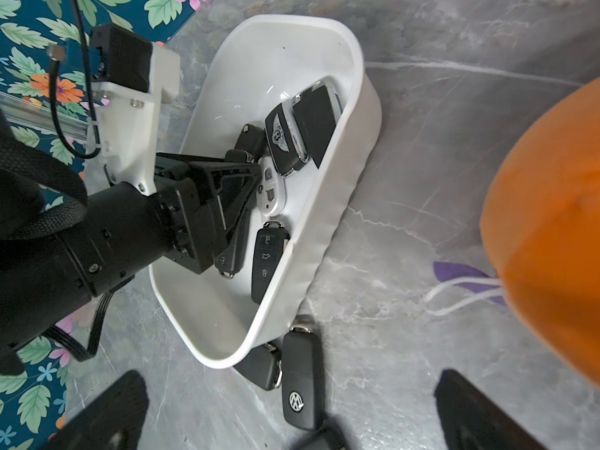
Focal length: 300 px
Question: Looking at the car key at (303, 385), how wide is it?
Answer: 1.2 in

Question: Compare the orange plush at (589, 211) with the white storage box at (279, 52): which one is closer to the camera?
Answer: The orange plush is in front.

